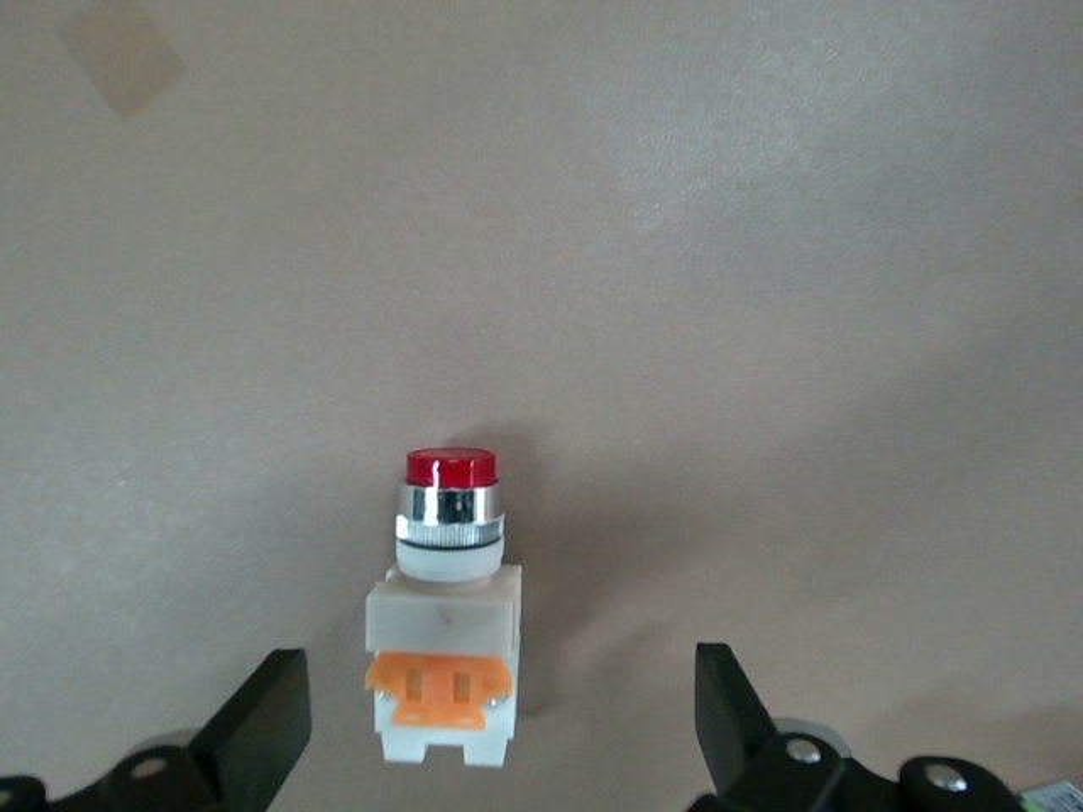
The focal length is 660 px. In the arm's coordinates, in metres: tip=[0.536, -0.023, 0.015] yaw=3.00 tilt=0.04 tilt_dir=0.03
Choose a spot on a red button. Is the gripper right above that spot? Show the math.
Red button: pixel (447, 592)
Where the gripper would land: (505, 661)
Gap right in the image ≈ -0.015 m
Gap up in the image ≈ 0.017 m
Image right, in the arm's axes = (cos(yaw), sin(yaw)) = (cos(3.00), sin(3.00)) = (-0.990, 0.141)
Image up, in the arm's axes = (-sin(yaw), cos(yaw)) = (-0.141, -0.990)
Move = gap right * image right + gap up * image up = -0.015 * (-0.990, 0.141) + 0.017 * (-0.141, -0.990) = (0.012, -0.019) m
New position = tip + move = (0.536, -0.023) + (0.012, -0.019) = (0.548, -0.042) m
Length of the move = sqrt(0.012^2 + (-0.019)^2) = 0.022 m
Lined up (within 0.02 m)? 0.022 >= 0.02, so no
